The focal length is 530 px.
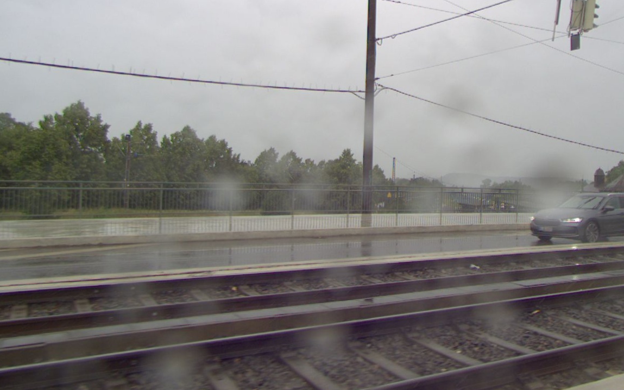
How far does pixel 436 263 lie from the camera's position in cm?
951

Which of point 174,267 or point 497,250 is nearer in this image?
point 174,267

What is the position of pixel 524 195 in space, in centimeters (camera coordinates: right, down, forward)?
(1137, 2, 2785)

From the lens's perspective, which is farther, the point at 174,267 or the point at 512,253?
the point at 512,253

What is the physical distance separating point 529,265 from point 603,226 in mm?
8802

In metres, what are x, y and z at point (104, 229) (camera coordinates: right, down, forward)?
(-5.49, 0.86, 14.65)

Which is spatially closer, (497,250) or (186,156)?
(497,250)

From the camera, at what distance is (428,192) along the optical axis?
25.0 m

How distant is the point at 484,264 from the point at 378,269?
193cm

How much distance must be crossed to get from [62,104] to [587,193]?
170 ft

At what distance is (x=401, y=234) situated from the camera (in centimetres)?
1880

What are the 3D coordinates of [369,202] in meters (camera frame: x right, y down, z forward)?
(2.58, 0.34, 23.71)

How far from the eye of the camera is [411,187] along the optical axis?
2463cm

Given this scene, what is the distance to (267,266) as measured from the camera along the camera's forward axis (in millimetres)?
8674

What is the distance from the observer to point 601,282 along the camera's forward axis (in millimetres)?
7731

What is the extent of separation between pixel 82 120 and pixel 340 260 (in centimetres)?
5852

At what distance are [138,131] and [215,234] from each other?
57.1 meters

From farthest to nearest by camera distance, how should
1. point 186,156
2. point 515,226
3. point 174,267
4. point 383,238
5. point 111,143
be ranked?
1. point 186,156
2. point 111,143
3. point 515,226
4. point 383,238
5. point 174,267

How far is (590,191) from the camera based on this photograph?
30181 millimetres

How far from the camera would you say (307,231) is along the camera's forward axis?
56.4 ft

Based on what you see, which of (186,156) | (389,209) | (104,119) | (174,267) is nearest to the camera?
(174,267)

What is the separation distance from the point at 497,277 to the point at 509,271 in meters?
0.27

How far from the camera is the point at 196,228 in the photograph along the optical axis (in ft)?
51.3
